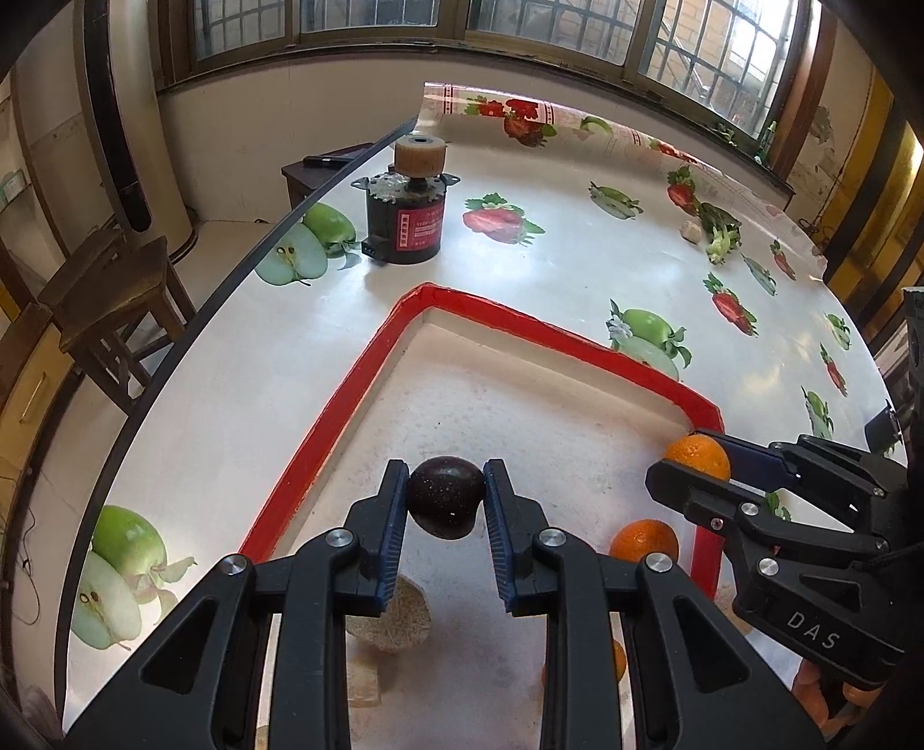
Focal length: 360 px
If the small dark motor at [405, 199] were put where the dark purple fruit at [447, 485] is and the dark purple fruit at [447, 485] where the small dark motor at [405, 199] is, would the dark purple fruit at [447, 485] be moving away from the camera?
(A) yes
(B) no
A

Using a depth slice that isolates whichever of the small dark motor at [405, 199] and the dark purple fruit at [447, 485] is nearer, would the slice contain the dark purple fruit at [447, 485]?
(A) no
(B) yes
B

